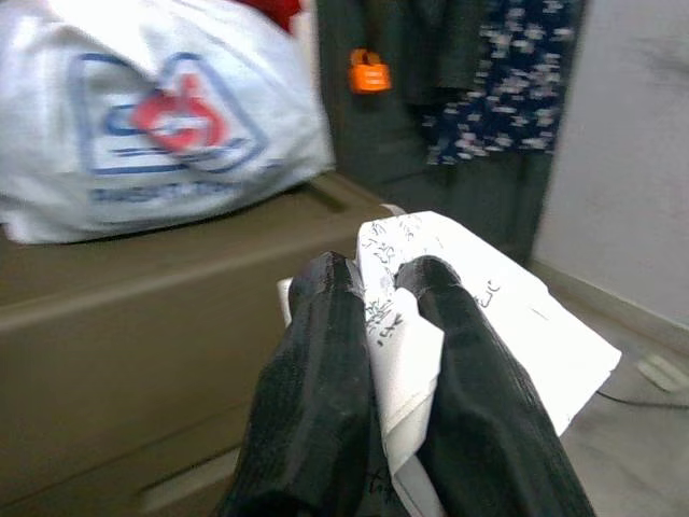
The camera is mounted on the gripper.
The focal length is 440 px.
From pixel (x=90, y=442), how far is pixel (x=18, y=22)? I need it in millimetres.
The distance is about 337 millimeters.
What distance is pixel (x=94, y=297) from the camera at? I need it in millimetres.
About 288 millimeters from the camera.
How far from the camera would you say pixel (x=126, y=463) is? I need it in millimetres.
It's about 312 millimeters away.
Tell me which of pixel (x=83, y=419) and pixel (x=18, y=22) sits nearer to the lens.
That would be pixel (x=83, y=419).
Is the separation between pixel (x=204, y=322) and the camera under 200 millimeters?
no
